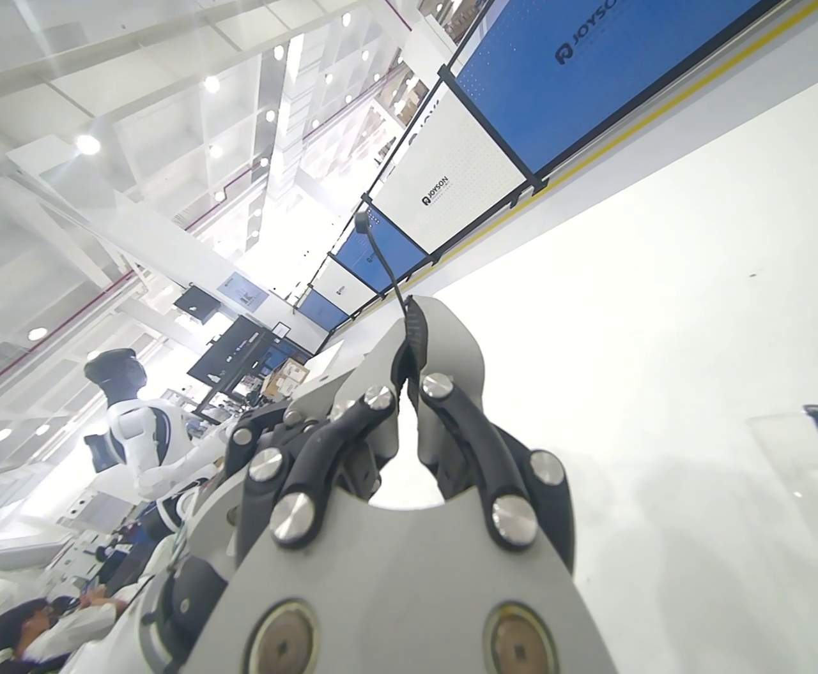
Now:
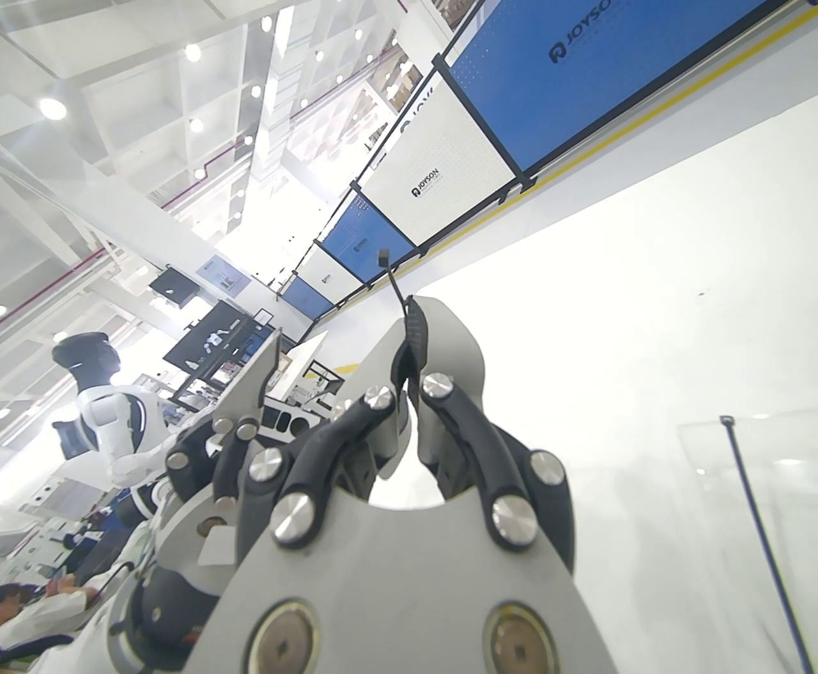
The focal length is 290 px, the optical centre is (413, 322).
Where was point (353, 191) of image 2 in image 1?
[364, 204]
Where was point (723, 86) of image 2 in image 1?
[742, 73]
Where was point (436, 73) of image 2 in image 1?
[442, 83]
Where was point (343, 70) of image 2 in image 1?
[352, 90]
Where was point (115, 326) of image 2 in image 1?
[143, 344]
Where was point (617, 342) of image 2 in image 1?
[658, 332]
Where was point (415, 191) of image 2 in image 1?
[425, 200]
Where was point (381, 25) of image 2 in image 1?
[386, 45]
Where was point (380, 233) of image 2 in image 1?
[392, 243]
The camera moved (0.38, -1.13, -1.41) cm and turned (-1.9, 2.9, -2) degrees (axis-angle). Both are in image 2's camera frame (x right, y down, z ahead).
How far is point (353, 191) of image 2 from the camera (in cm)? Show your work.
Match in image 1: (364, 204)
Lens distortion: small
Corrected for the turn = (364, 204) rotated by (1.9, -2.9, 2) degrees = (352, 189)
Shift in y = 189 − 191 = -2 px, too small to triangulate
Estimated depth ≈ 292.6 cm
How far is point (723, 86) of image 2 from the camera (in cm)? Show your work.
Match in image 1: (742, 73)
Lens distortion: small
Corrected for the turn = (742, 73) rotated by (1.9, -2.9, 2) degrees = (727, 81)
Shift in y = 81 − 86 = -5 px, too small to triangulate
Estimated depth ≈ 129.1 cm
